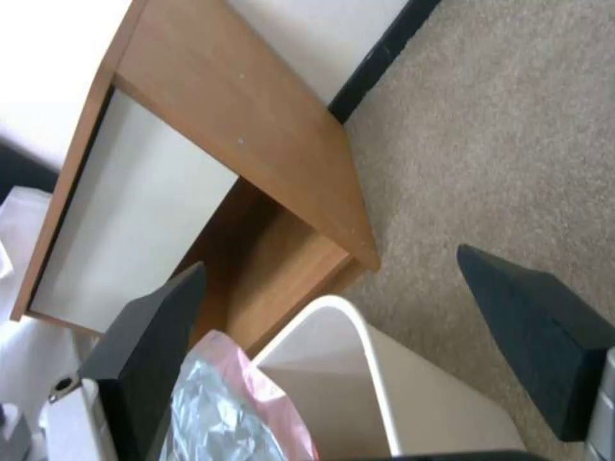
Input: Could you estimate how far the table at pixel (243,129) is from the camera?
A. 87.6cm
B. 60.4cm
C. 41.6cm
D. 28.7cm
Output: C
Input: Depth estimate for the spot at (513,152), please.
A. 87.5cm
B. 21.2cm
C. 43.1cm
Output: C
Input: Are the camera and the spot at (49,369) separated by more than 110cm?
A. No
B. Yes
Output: A
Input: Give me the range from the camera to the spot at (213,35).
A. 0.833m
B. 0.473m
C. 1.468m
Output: B
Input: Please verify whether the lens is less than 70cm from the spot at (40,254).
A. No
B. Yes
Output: B
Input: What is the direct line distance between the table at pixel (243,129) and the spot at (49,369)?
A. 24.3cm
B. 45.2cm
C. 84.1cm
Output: B
